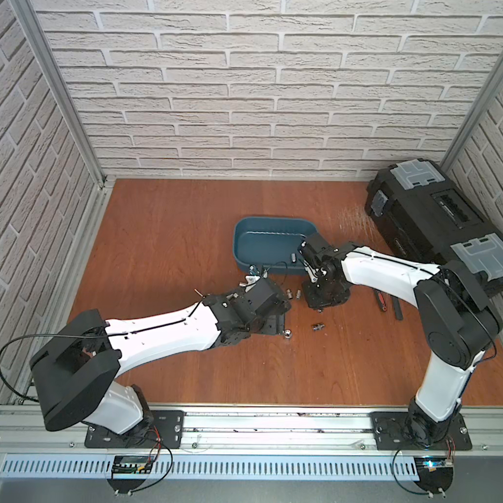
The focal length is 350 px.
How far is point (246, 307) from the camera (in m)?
0.644
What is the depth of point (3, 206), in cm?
78.0
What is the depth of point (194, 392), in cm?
80.9
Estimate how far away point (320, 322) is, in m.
0.912
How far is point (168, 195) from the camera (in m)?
1.185
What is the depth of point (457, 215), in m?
0.920
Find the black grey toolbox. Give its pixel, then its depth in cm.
(412, 203), 95.4 cm
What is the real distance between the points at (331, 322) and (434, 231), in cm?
34.8
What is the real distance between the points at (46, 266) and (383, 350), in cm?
90.6
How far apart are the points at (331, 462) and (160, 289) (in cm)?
56.3
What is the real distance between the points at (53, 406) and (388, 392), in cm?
69.9
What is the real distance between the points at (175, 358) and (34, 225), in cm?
48.8
